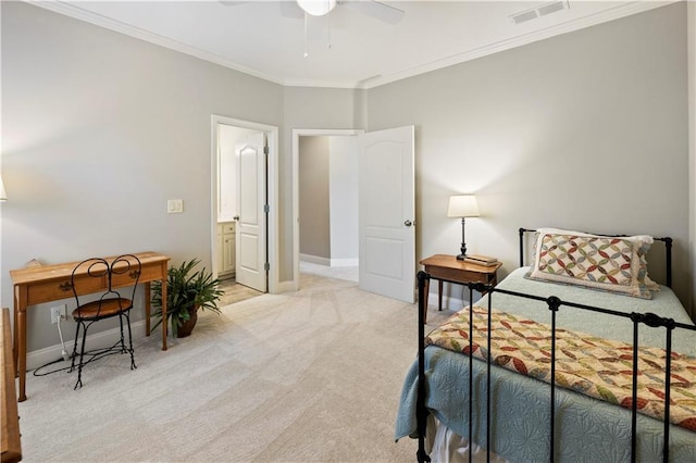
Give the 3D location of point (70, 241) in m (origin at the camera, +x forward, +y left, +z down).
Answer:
(2.67, 2.29, 0.09)

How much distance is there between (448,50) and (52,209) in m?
3.95

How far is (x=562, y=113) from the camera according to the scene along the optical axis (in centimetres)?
301

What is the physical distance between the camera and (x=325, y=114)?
445 cm

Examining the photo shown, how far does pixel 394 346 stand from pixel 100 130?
3.16 metres

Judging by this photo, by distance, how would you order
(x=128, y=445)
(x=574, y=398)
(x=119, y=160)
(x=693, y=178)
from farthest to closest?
(x=119, y=160) → (x=693, y=178) → (x=128, y=445) → (x=574, y=398)

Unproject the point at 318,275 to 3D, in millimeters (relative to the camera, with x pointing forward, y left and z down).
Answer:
(5637, 520, 766)

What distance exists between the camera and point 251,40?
3.22 m

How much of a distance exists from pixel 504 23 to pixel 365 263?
3.03m

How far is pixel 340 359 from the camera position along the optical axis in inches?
104

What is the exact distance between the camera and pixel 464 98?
3623mm

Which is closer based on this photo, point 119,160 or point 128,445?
point 128,445

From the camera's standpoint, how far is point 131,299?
9.94 ft

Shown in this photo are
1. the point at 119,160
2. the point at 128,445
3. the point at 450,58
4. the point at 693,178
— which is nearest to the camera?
the point at 128,445

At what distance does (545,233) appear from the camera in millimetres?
2834

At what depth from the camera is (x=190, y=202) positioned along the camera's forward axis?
11.3 ft

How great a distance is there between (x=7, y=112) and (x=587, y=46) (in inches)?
186

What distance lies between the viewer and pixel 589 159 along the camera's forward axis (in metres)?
2.89

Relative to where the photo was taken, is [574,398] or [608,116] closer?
[574,398]

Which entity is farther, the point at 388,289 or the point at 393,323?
the point at 388,289

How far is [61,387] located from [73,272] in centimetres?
80

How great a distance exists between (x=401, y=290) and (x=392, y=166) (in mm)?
1565

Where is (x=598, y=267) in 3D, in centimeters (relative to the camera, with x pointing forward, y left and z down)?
(235, -182, 26)
